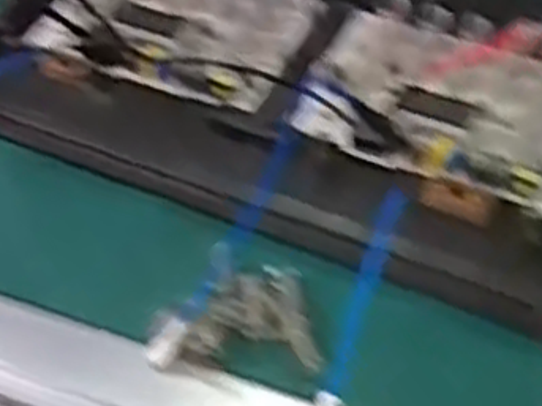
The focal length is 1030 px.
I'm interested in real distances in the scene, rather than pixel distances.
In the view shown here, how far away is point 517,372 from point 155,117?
0.716 feet

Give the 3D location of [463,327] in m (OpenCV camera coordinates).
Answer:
(0.085, 0.055, 0.451)

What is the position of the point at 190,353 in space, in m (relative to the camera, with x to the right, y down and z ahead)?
(-0.034, 0.064, 0.439)

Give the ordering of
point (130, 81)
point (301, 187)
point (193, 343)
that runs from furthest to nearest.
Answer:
point (130, 81)
point (301, 187)
point (193, 343)

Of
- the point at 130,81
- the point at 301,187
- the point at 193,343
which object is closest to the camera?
the point at 193,343

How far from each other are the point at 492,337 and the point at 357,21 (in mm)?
185

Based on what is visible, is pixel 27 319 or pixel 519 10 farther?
pixel 519 10

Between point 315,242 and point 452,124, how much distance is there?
85 millimetres

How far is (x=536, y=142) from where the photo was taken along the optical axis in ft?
1.57

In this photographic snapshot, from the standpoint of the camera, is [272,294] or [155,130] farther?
[155,130]

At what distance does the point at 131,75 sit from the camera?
1.781 feet

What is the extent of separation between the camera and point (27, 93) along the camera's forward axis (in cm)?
52.9

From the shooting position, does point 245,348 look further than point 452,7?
No

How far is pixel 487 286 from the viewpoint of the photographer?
433 millimetres

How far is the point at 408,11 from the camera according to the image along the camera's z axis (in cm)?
52.6

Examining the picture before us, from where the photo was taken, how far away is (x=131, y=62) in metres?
0.55

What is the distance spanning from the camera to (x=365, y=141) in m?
0.50

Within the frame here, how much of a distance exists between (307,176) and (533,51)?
134mm

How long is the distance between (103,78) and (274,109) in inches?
3.78

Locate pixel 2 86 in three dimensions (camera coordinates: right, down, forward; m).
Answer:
(-0.136, -0.059, 0.531)

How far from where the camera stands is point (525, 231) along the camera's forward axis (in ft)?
1.45

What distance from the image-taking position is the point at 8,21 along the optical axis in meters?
0.56

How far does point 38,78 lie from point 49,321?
0.13 meters
